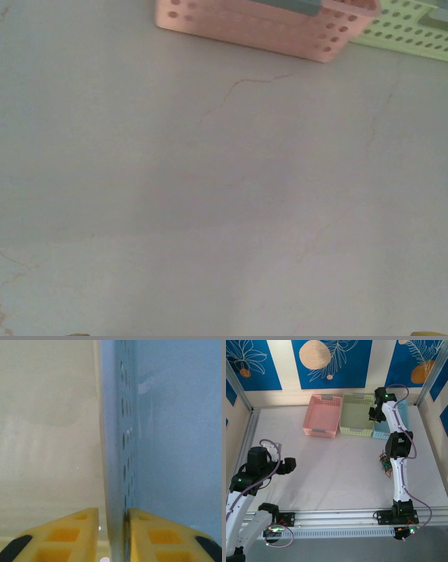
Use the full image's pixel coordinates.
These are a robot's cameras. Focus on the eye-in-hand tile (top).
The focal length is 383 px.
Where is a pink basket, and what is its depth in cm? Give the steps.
Location: (264, 17)
Edge pixels: (155, 20), (371, 20)
Apparent span = 371 − 155 = 216 px
Actual span ≈ 20.1 cm
Distance = focal length × actual span / apparent span = 383 × 20.1 / 216 = 35.6 cm
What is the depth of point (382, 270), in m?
0.36
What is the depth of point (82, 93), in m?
0.32
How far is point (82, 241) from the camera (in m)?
0.28
